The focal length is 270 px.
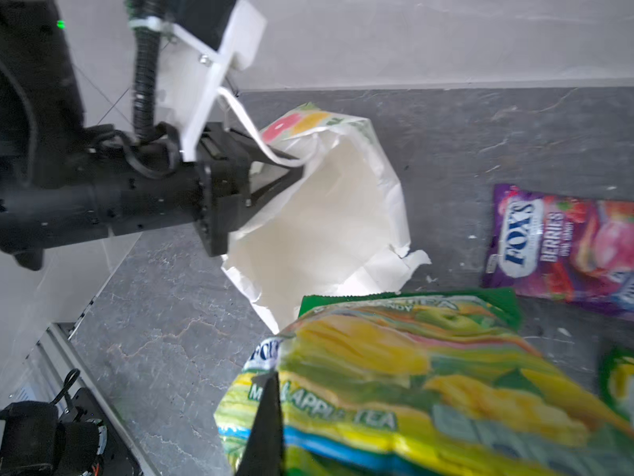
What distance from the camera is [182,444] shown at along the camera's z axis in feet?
1.119

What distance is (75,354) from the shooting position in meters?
0.464

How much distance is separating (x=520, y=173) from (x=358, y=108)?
29.4 cm

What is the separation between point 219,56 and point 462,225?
0.352 meters

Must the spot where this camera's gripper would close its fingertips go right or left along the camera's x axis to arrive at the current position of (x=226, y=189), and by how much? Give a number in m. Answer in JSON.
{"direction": "left", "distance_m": 0.042}

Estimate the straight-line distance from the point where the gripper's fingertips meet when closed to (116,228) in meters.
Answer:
0.133

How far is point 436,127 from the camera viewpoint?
1.538 feet

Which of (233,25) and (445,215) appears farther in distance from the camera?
(445,215)

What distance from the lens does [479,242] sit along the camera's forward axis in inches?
14.43

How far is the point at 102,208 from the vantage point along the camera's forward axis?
13.8cm

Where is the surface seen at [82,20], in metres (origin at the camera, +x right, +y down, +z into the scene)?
(-0.446, -0.389, 0.451)

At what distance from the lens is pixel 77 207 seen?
130 mm

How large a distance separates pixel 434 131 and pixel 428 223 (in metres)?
0.165

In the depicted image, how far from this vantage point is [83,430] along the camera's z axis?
1.118ft

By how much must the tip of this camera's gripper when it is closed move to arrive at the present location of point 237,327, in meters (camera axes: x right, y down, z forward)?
(-0.112, 0.080, 0.307)

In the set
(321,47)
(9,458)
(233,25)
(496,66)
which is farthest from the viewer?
(321,47)

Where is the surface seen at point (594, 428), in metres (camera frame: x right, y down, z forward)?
(0.066, 0.043, 0.073)

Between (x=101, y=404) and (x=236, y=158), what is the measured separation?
0.501m

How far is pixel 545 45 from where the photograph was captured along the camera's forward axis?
1.432ft

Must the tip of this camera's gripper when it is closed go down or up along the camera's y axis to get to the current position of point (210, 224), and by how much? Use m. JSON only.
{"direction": "up", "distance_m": 0.058}

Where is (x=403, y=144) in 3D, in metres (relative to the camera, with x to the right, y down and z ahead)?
(0.143, -0.147, 0.473)

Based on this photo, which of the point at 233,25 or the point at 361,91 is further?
the point at 361,91

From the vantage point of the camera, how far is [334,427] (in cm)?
6.7

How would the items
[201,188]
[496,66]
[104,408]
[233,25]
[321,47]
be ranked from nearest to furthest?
[233,25] < [201,188] < [104,408] < [496,66] < [321,47]

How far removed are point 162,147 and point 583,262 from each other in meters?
0.396

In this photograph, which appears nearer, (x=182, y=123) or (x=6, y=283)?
(x=182, y=123)

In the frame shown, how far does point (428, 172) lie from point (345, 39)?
313mm
